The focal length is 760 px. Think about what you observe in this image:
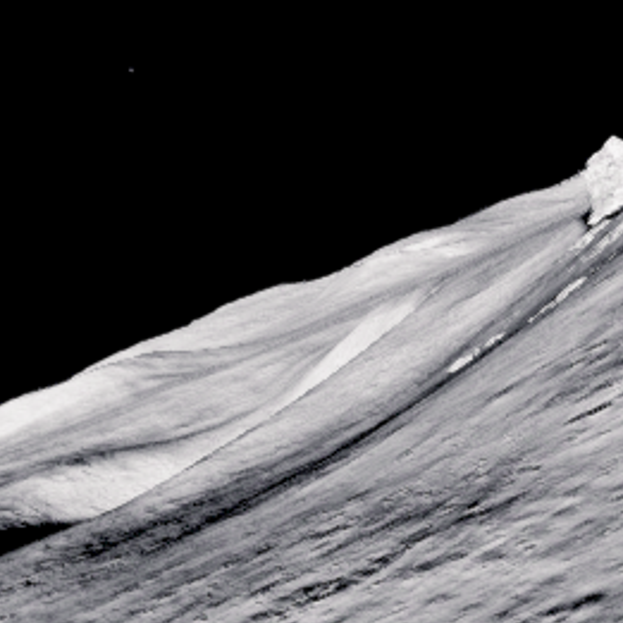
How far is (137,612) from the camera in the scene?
2866 centimetres

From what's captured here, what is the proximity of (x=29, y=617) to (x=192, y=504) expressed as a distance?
1866 cm

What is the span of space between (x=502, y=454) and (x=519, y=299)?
4065 centimetres

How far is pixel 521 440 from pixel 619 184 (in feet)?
145

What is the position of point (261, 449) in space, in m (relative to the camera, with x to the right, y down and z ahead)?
(-4.22, 12.78, 68.87)

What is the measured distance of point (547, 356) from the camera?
2849 cm

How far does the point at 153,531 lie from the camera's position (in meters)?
52.8

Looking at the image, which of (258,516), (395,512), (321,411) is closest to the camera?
(395,512)

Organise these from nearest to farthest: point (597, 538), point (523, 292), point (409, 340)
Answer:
point (597, 538) → point (523, 292) → point (409, 340)

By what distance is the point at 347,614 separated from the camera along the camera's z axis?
56.5 ft

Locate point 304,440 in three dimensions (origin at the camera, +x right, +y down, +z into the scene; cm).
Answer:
(-35, 1113, 6407)

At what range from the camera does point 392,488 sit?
25.3 m

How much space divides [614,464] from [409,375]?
47.9 meters

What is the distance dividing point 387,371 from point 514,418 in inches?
1862

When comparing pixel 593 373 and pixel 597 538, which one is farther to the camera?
pixel 593 373

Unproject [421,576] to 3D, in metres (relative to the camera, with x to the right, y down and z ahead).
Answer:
(2.57, 6.17, 16.97)

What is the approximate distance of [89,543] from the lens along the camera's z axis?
5966 centimetres

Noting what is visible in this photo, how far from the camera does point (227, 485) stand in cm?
6019

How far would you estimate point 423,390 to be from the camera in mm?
50555

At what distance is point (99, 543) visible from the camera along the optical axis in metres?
57.9

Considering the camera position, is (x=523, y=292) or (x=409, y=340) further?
(x=409, y=340)

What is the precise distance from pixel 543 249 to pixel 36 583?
53.7 meters

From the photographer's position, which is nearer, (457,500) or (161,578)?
(457,500)
